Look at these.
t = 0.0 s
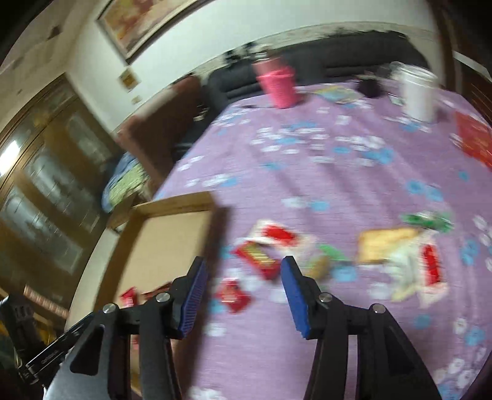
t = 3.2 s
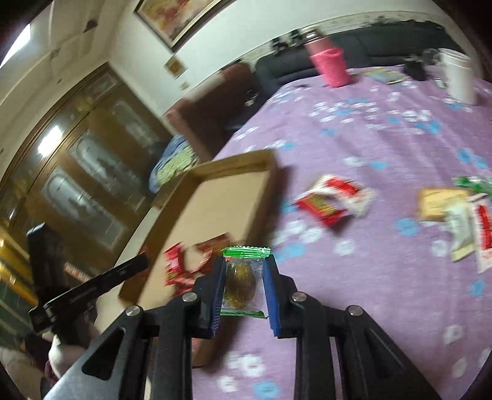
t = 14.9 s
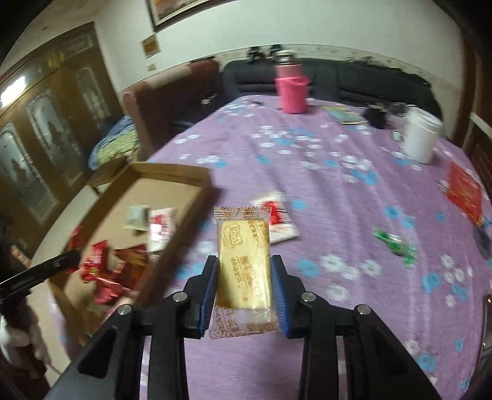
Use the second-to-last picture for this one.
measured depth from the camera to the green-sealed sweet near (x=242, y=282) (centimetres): 11.4
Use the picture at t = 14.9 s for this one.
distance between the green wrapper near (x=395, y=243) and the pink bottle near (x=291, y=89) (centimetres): 43.3
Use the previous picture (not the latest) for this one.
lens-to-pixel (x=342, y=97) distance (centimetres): 33.3
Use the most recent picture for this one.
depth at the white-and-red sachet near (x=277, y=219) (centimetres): 22.4
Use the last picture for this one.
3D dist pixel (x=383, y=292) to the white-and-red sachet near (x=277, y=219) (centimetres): 15.8
